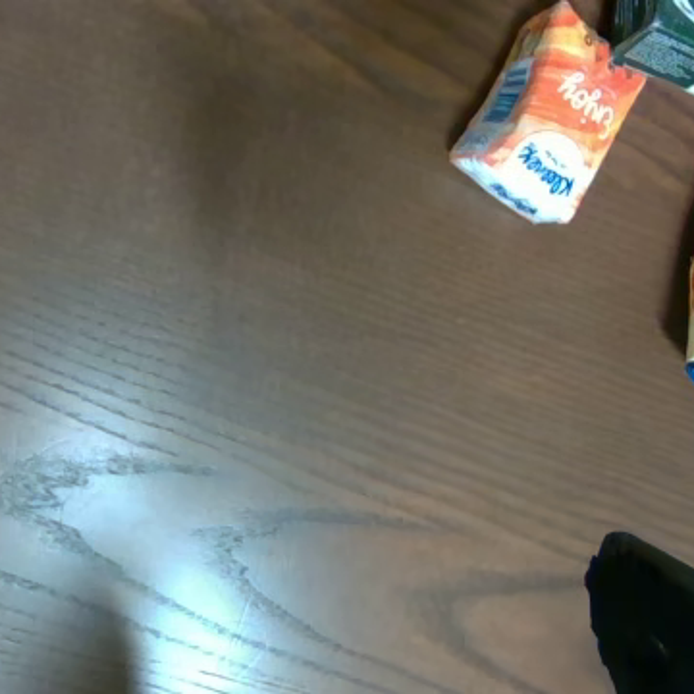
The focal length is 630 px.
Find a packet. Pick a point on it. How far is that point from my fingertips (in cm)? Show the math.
Where the fingertips would meet: at (278, 570), depth ≈ 9.5 cm
Packet: at (534, 143), depth ≈ 24.4 cm
Ahead = object depth − fingertip depth = 24.4 − 9.5 = 14.9 cm
Right of the fingertips ≈ 9.9 cm
Down from the fingertips ≈ -11.4 cm
Straight-line distance = √(ahead² + right² + down²) = √(14.9² + 9.9² + (-11.4)²) = 21.2 cm
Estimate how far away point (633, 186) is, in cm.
28.9
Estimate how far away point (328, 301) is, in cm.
28.1
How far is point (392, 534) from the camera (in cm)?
30.3
